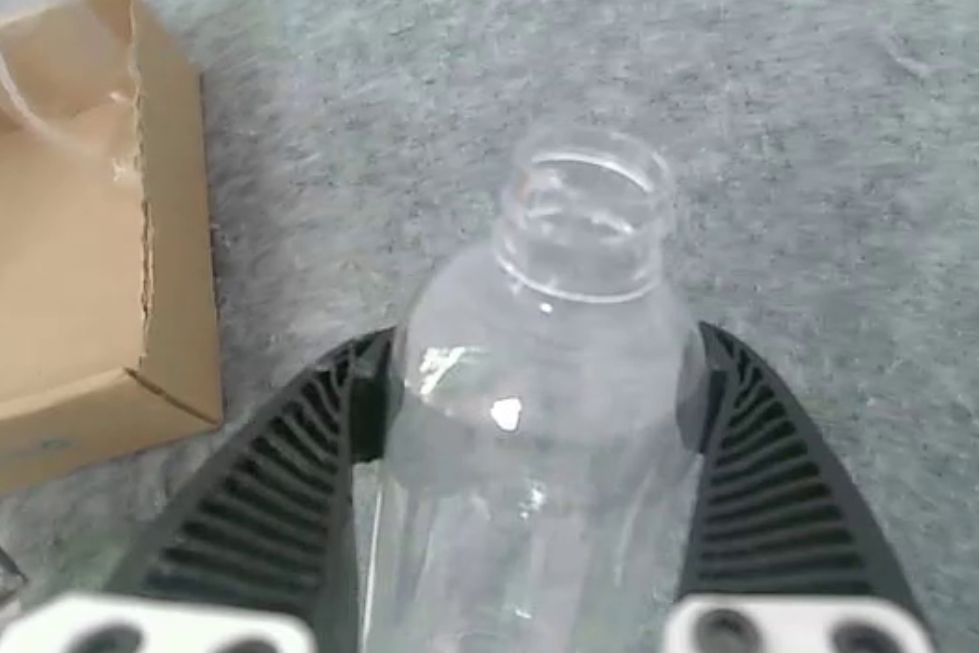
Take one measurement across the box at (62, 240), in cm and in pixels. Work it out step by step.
True size ≈ 14.6 cm
Opposite edges: (48, 10), (76, 467)
Size in the image = √((76 − 48)² + (467 − 10)²) = 458 px
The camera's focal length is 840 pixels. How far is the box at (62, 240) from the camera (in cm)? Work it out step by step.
Depth = focal length × true size / size in the image = 840 × 14.6 / 458 = 26.8 cm
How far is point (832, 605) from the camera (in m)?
0.079
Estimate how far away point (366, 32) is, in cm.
35.9
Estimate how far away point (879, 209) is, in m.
0.280
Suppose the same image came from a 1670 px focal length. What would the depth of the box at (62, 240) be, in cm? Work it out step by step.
Depth = focal length × true size / size in the image = 1670 × 14.6 / 458 = 53.2 cm
